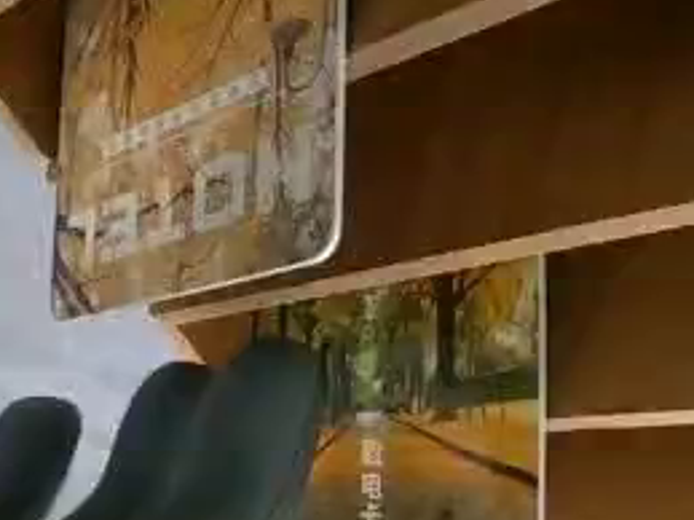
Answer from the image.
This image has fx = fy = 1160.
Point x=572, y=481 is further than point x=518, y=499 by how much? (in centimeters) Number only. 2.5
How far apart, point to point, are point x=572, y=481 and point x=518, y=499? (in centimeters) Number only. 2.7
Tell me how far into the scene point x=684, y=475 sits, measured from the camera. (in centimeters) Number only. 15.8
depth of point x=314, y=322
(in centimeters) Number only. 17.0
